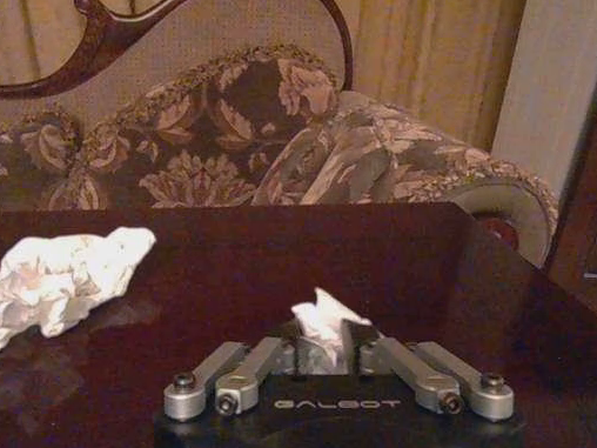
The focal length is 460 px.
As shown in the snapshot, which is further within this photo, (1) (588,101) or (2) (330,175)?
(1) (588,101)

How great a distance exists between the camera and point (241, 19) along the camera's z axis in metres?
1.370

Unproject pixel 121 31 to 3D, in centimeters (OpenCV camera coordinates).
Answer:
(-53.1, -58.0, 138.0)

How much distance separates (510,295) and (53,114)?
4.256 feet

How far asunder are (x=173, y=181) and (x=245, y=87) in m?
0.316

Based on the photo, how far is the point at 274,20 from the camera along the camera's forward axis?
4.580 feet

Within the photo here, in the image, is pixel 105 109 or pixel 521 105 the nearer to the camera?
pixel 105 109

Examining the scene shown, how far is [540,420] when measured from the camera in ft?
0.701

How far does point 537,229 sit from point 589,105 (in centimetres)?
85.1

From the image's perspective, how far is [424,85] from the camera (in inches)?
86.17

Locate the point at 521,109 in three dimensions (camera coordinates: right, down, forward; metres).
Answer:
(0.868, -0.445, 1.784)

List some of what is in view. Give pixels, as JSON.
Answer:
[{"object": "small white paper scrap", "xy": [326, 322]}, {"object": "larger crumpled paper", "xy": [46, 282]}]

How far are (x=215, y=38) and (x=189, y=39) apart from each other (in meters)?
0.077

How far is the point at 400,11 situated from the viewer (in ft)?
6.715

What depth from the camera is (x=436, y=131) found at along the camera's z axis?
1092 mm

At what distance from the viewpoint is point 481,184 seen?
2.651 feet

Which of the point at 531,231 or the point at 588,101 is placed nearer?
the point at 531,231

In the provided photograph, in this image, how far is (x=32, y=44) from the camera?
1.792m
